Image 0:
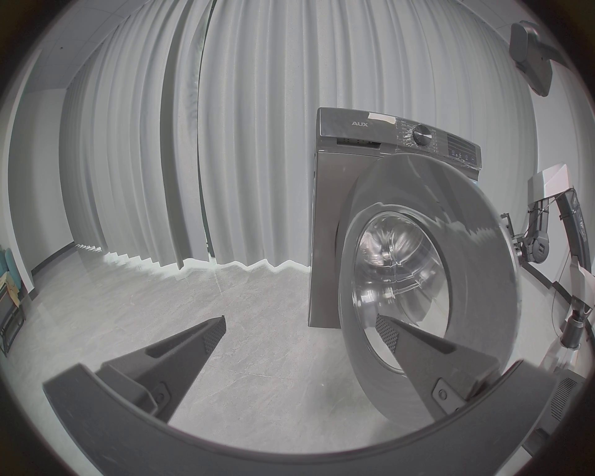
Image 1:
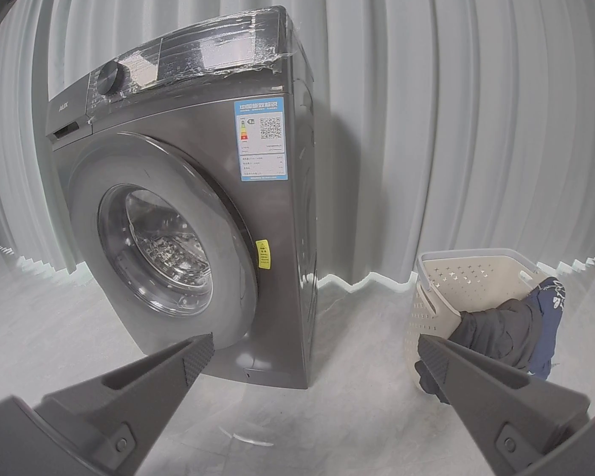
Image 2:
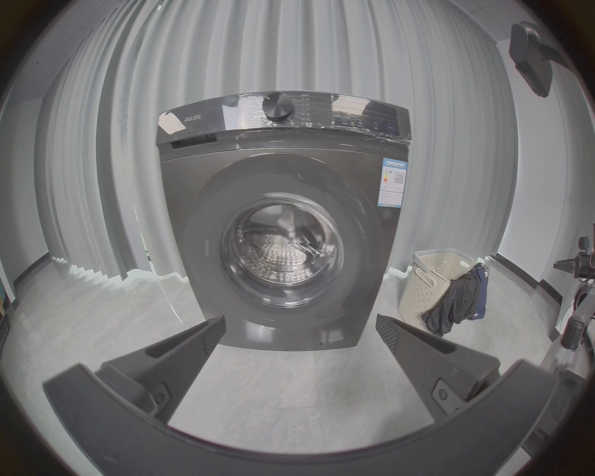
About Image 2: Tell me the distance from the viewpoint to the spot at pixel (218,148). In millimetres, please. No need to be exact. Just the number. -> 287
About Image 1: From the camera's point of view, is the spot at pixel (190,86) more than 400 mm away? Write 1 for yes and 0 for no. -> 0
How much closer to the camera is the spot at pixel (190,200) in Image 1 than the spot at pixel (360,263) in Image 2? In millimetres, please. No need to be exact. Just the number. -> 71
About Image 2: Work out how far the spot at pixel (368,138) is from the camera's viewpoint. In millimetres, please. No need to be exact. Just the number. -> 281
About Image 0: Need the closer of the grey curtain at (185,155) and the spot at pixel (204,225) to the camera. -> grey curtain at (185,155)
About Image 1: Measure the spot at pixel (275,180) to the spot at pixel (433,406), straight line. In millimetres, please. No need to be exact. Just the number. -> 718
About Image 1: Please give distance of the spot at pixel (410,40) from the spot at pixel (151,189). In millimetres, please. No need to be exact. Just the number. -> 905
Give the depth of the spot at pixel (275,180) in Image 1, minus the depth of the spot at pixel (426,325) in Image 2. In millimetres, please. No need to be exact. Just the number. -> -196
